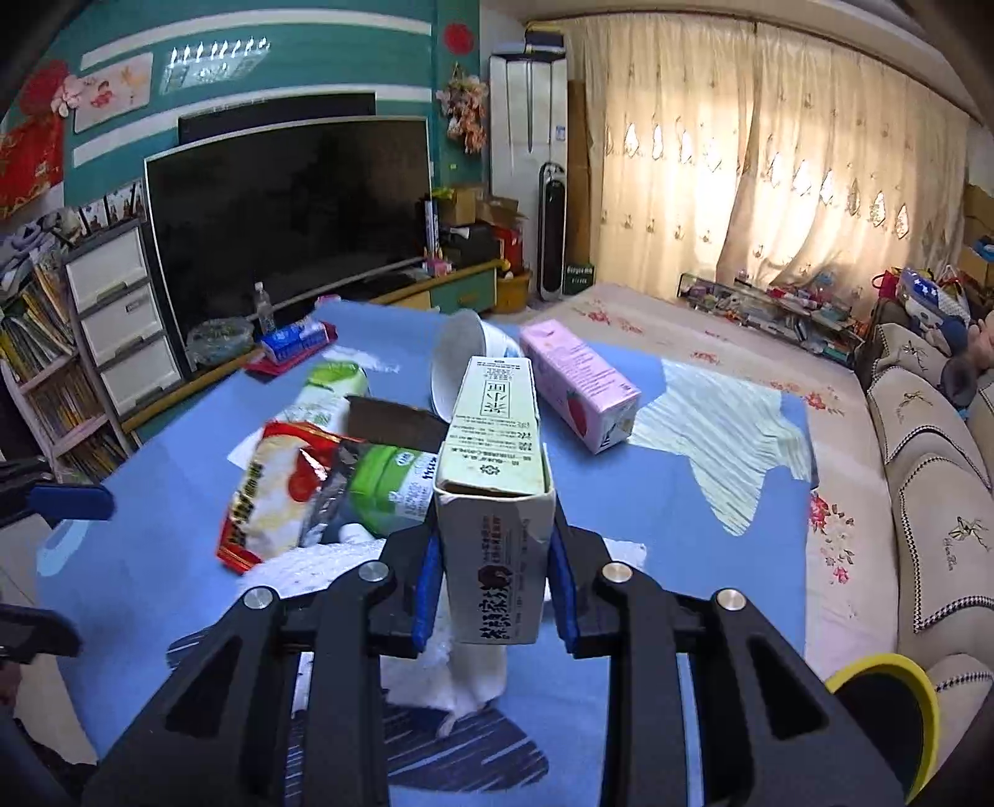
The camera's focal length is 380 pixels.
Would the pink strawberry carton at (581, 395) be too wide for fingers opened to 14cm? Yes or no?
no
Benchmarked against the pale green carton at (494, 491), is the pink strawberry carton at (581, 395) farther or closer from the viewer's standpoint?
farther
